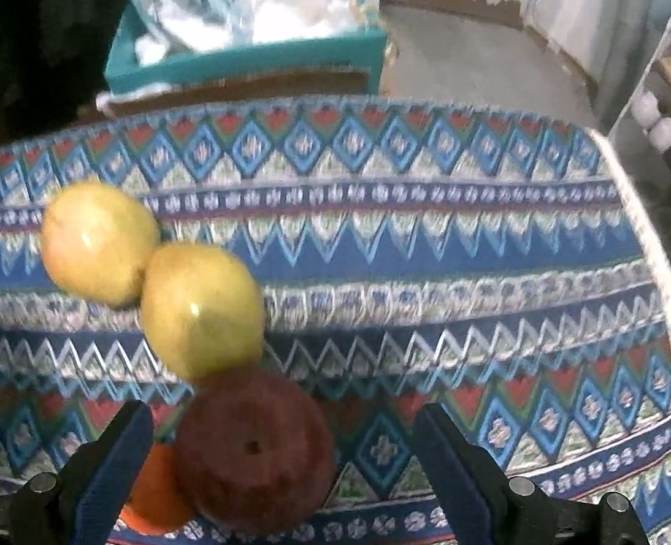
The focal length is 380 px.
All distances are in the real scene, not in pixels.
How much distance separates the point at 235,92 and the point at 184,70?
0.072m

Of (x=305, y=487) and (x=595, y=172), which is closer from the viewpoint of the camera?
(x=305, y=487)

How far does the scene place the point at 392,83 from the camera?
0.967 m

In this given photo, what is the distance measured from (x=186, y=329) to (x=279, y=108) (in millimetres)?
190

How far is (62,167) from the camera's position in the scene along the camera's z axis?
242 millimetres

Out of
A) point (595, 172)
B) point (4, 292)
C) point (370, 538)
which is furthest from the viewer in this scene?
point (595, 172)

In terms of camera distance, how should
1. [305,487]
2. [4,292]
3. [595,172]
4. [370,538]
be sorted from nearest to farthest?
[305,487] → [370,538] → [4,292] → [595,172]

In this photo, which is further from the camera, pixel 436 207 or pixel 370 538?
pixel 436 207

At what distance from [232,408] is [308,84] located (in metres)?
0.425

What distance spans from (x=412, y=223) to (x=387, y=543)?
0.198 metres

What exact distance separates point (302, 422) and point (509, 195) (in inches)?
9.12

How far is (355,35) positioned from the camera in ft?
1.301

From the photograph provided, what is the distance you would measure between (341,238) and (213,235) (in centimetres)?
8.4

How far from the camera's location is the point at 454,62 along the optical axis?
1.068 meters

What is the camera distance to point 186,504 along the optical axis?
0.443 ft

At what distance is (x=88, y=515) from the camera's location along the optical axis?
55 millimetres

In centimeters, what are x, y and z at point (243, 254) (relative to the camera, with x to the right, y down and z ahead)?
(-5.8, -1.2, 23.5)

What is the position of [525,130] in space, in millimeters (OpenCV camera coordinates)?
(170, -126, 287)

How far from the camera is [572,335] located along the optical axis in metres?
0.219

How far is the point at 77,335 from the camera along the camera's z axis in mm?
195

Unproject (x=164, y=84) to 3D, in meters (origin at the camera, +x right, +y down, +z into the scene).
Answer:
(-0.197, -0.234, 0.384)

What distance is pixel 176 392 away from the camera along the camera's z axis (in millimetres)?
192

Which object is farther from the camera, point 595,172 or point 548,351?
point 595,172
